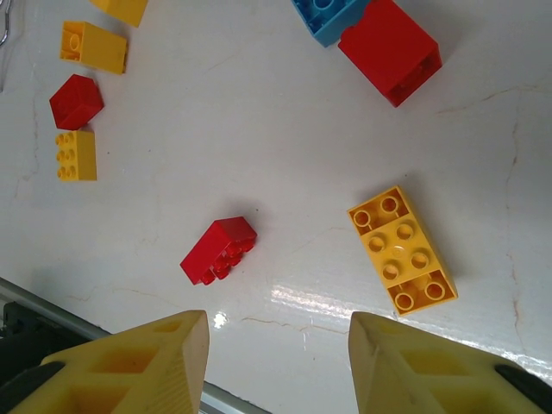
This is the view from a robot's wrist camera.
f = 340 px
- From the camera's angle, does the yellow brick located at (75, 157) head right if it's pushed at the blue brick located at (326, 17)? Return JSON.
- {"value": "yes"}
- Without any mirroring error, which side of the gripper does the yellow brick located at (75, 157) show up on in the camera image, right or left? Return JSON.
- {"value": "left"}
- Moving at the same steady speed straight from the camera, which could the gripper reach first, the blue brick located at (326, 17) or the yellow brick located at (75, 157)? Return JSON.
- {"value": "the blue brick"}
